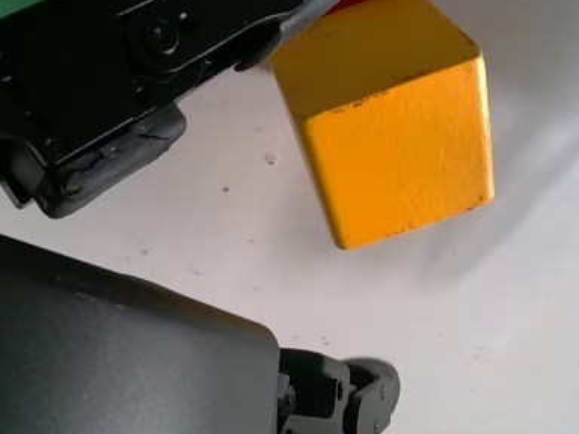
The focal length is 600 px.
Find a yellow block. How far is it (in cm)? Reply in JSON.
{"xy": [383, 79], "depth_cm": 13.8}
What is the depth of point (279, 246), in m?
0.30
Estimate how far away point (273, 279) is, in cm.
31.3
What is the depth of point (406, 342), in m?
0.36
